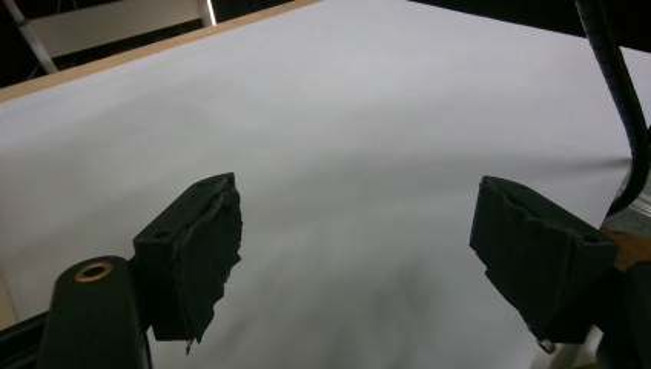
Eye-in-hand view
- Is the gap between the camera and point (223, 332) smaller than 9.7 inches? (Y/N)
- Y.
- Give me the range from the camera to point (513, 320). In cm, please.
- About 17.4 centimeters.
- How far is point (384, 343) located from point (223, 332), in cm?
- About 8.3 centimeters.
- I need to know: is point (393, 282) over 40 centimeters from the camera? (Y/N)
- N.
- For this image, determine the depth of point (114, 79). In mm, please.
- About 393 millimeters.
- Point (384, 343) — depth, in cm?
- About 16.7 centimeters.
